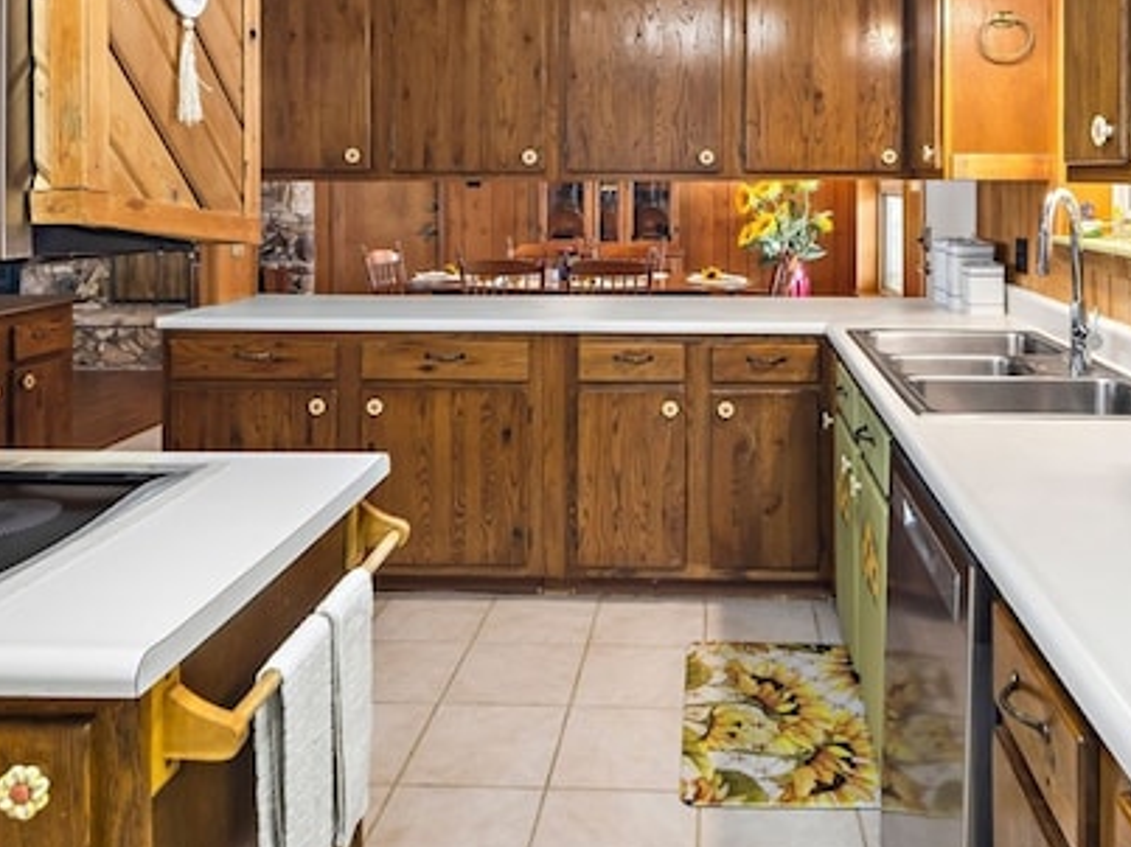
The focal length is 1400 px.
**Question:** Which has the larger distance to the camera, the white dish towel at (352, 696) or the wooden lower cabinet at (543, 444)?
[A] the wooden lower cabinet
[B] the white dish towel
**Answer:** A

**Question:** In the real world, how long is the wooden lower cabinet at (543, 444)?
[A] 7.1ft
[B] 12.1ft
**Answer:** A

